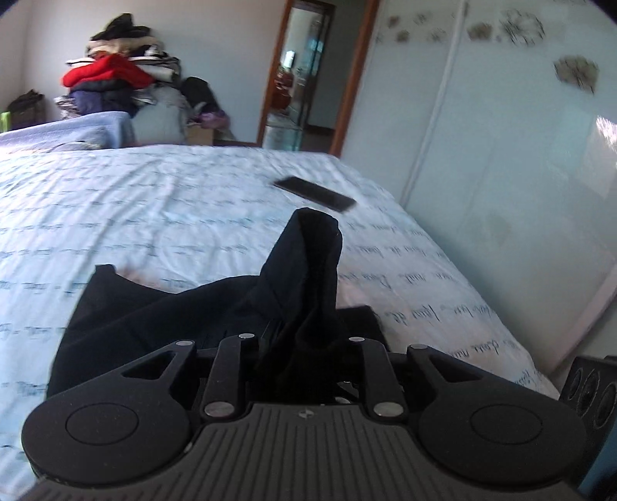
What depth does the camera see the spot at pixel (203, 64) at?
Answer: 1.891 meters
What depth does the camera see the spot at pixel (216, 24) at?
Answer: 1.702 meters
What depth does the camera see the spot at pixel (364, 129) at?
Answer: 1.371 meters
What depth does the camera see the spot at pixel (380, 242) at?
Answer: 0.459 meters
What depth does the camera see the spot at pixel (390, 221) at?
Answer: 0.529 meters
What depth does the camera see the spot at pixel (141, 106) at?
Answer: 1.587 meters
